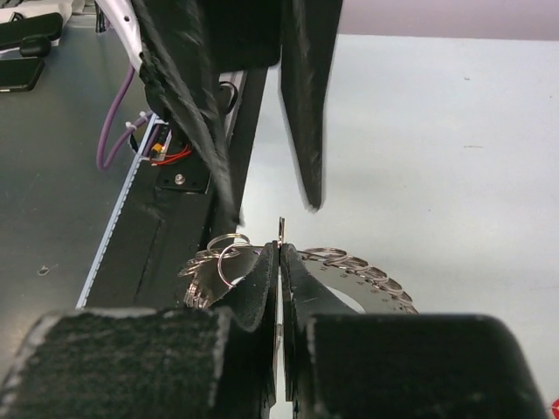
Compute the depth of the spot at pixel column 299, row 150 in camera coordinates. Use cm. Number only.
Answer:
14.2
What's the spatial distance between the spot at pixel column 529, row 22 and the spot at pixel column 292, row 307? Use cm. Number only.
Answer:
77.0
Ranking the spot at pixel column 390, row 51 and the spot at pixel column 369, row 193 by distance from the camera, which comes out farther?
Answer:
spot at pixel column 390, row 51
